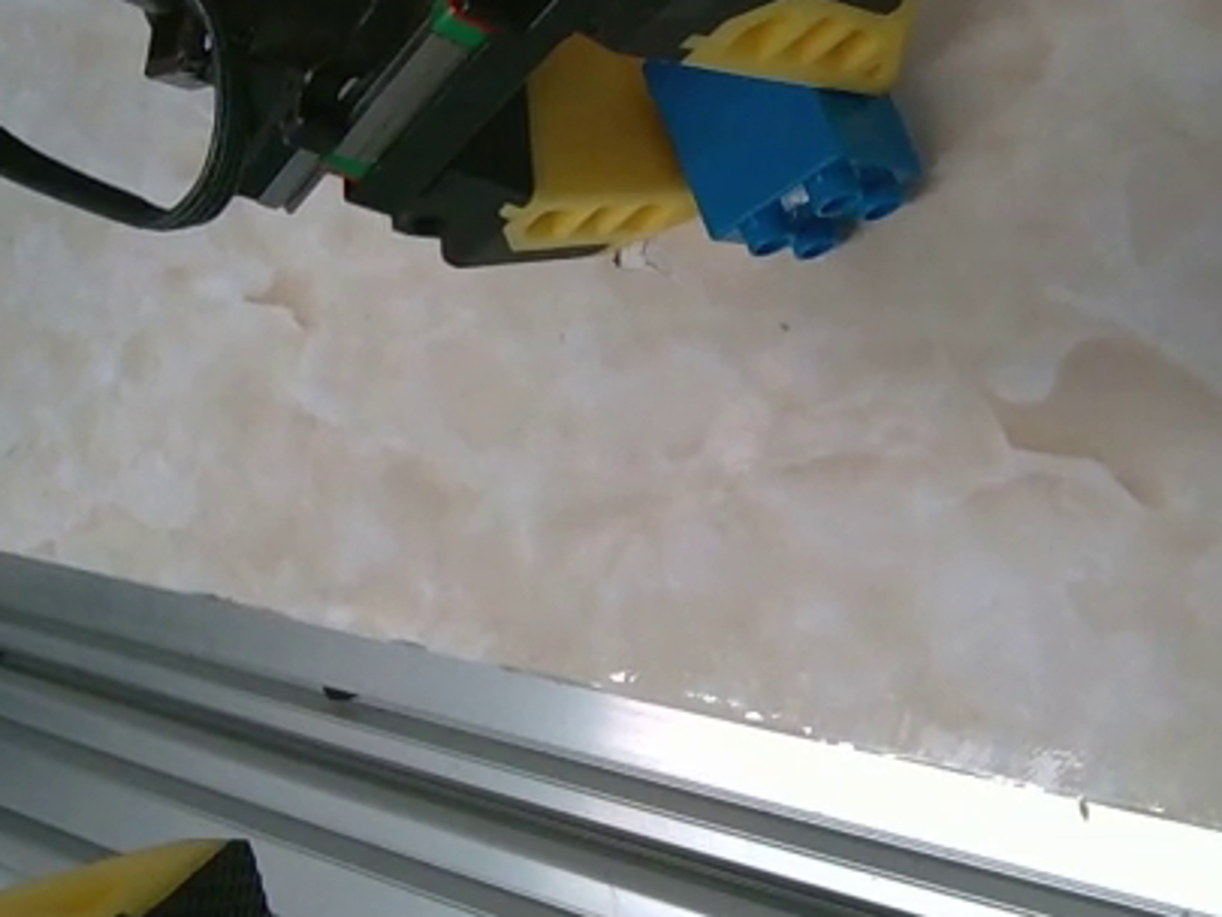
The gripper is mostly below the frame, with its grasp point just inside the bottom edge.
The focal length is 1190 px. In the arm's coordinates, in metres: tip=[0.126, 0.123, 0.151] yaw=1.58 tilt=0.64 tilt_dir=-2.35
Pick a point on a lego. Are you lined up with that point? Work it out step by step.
Lego: pixel (795, 167)
Going straight down, the gripper lands at: (1105, 626)
Error right in the image ~ -0.047 m
Error up in the image ~ 0.083 m
Image right, in the arm's axes = (cos(yaw), sin(yaw)) = (cos(1.58), sin(1.58)) = (-0.009, 1.000)
Image up, in the arm's axes = (-sin(yaw), cos(yaw)) = (-1.000, -0.009)
Move = error right * image right + error up * image up = -0.047 * (-0.009, 1.000) + 0.083 * (-1.000, -0.009) = (-0.083, -0.048) m
Goal = tip + move = (0.126, 0.123) + (-0.083, -0.048) = (0.043, 0.075) m
Distance to move = sqrt((-0.083)**2 + (-0.048)**2) = 0.096 m
Lined up (within 0.02 m)? 0.096 >= 0.02, so no
